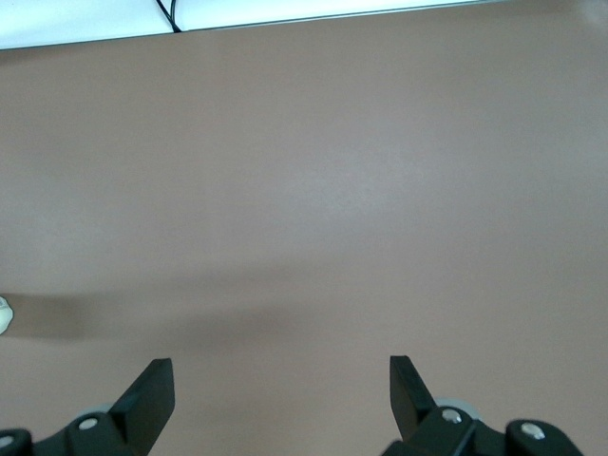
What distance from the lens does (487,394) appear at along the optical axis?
2.083 feet

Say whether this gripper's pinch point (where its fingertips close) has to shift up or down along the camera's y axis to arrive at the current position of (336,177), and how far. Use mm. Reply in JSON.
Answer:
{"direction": "up", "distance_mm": 149}

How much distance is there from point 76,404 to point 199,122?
0.528 metres

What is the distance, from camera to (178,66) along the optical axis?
618 mm

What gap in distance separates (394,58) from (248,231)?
0.385 meters

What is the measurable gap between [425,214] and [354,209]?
0.121 metres

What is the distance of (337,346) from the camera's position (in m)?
0.630

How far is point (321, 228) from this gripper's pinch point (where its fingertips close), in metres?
0.468

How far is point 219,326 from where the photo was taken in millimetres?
627

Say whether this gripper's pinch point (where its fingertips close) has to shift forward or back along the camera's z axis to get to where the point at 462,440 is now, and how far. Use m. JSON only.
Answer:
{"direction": "back", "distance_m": 0.069}

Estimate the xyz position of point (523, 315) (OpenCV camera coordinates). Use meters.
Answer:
(0.378, 0.150, 0.633)

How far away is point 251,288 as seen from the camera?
62.6 centimetres

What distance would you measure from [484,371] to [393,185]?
1.184ft

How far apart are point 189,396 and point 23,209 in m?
0.427

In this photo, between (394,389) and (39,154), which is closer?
(394,389)

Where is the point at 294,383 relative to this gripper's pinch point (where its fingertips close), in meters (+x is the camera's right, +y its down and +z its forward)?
(-0.009, 0.205, 0.466)

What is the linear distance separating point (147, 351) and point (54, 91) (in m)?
0.468

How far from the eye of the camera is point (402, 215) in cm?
62.7

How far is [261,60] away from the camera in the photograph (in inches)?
24.37

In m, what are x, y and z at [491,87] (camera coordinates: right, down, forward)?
(0.318, -0.243, 0.625)

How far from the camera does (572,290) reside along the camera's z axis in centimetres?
63.3

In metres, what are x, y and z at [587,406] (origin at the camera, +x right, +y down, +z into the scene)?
(0.492, 0.309, 0.637)

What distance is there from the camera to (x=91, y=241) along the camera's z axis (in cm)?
62.2
